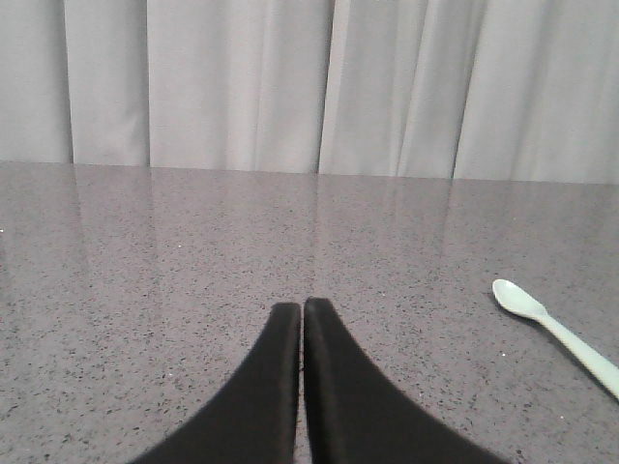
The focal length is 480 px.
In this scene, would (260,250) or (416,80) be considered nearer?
(260,250)

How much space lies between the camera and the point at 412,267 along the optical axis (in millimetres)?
470

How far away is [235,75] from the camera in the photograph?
0.748 m

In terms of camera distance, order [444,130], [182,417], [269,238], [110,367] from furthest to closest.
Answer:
[444,130] → [269,238] → [110,367] → [182,417]

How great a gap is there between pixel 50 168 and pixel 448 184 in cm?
61.3

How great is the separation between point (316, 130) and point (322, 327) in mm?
695

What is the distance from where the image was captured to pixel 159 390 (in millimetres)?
289

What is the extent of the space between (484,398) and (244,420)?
0.271 m

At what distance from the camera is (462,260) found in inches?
19.37

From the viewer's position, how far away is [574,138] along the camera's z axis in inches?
31.93

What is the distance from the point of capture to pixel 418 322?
37.6 cm

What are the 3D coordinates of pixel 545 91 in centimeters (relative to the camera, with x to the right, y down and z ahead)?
(40.1, -19.8, 78.9)

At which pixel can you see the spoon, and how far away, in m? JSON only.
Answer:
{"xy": [554, 332], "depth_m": 0.353}

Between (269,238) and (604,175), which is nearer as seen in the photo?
(269,238)

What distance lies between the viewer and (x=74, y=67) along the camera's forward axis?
2.353 feet

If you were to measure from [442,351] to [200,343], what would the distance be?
6.65 inches

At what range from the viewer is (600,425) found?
27.9cm

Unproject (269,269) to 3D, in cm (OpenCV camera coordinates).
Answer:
(-2.7, 5.3, 45.0)
